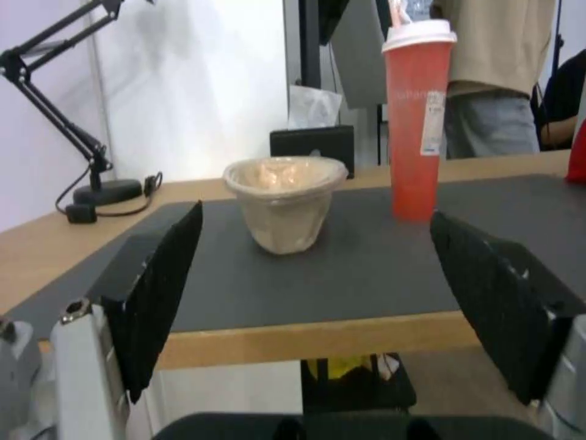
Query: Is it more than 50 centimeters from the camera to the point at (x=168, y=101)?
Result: yes
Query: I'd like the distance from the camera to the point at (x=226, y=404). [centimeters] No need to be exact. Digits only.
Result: 108
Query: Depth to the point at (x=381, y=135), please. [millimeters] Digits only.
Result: 2895
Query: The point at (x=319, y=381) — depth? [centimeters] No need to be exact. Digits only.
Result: 124
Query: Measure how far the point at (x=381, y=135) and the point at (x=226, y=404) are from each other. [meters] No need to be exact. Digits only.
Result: 2.40
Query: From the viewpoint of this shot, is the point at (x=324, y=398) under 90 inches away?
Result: yes
